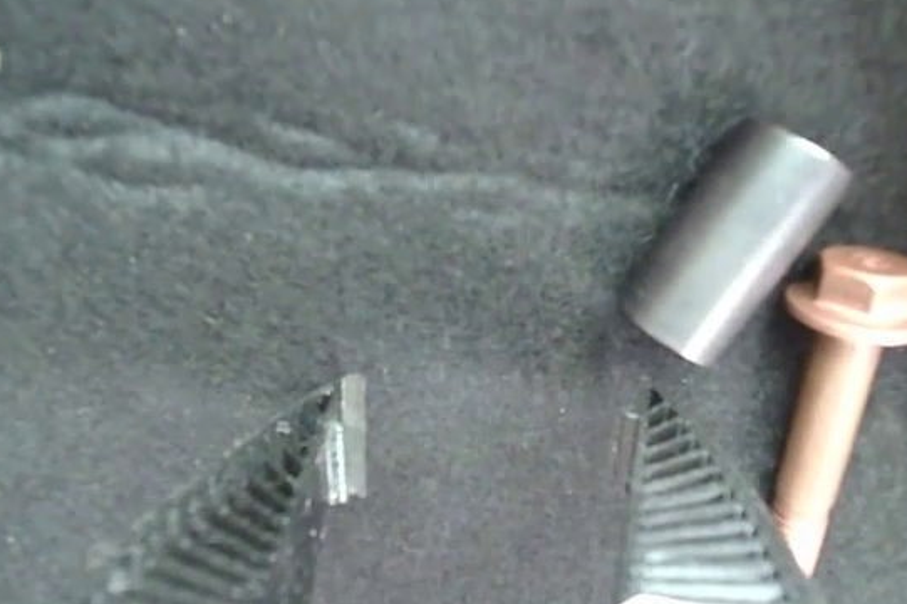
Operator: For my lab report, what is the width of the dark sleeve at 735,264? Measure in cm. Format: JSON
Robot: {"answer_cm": 2.0}
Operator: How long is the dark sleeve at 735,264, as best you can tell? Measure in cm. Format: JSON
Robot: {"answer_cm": 3.8}
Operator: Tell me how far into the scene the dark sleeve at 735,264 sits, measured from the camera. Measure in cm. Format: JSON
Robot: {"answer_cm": 11.9}
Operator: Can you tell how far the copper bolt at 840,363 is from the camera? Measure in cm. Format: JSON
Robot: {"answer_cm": 13.1}
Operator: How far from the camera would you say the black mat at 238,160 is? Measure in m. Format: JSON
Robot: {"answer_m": 0.127}
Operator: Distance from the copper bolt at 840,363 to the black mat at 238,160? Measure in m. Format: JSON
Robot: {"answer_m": 0.108}
